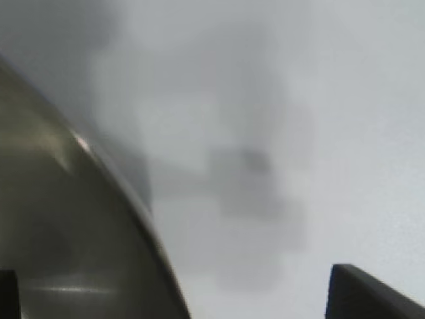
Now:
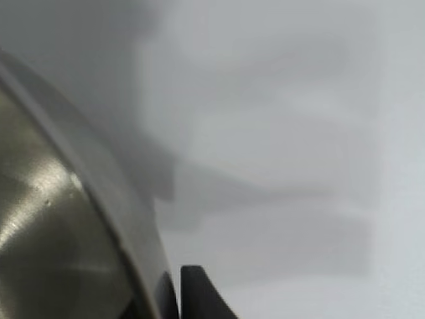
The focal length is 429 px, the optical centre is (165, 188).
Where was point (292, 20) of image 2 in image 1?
[227, 59]
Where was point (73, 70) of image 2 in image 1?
[43, 89]
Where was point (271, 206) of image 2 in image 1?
[209, 210]
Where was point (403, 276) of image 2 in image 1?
[313, 269]
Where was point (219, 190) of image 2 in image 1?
[166, 196]
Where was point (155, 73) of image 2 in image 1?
[114, 95]
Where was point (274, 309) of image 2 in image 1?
[210, 298]
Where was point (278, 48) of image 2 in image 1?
[216, 80]
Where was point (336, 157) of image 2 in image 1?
[261, 170]
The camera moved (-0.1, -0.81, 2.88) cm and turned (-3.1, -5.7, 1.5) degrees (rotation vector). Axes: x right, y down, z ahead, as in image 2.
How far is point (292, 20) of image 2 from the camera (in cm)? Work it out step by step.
Same point in image 1: (227, 59)
Lens distortion: small
Without the rotation = (227, 59) rotated by (3.1, 5.7, -1.5) degrees = (269, 28)
Shift in x = 269 - 292 = -23 px
Pixels from centre = 269 - 165 = 104 px
Depth = (focal length · move right - pixels from centre · move ahead) / shift = (429 · (-0.1) - 104 · 2.88) / (-23) = (-42.9 - 299.52) / (-23) = -342.42 / (-23) = 14.9 cm
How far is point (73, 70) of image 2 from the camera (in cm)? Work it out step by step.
Same point in image 1: (43, 89)
Lens distortion: small
Without the rotation = (43, 89) rotated by (3.1, 5.7, -1.5) degrees = (84, 69)
Shift in x = 84 - 73 = 11 px
Pixels from centre = 84 - 165 = -81 px
Depth = (focal length · move right - pixels from centre · move ahead) / shift = (429 · (-0.1) - (-81) · 2.88) / 11 = (-42.9 - (-233.28)) / 11 = 190.38 / 11 = 17.3 cm
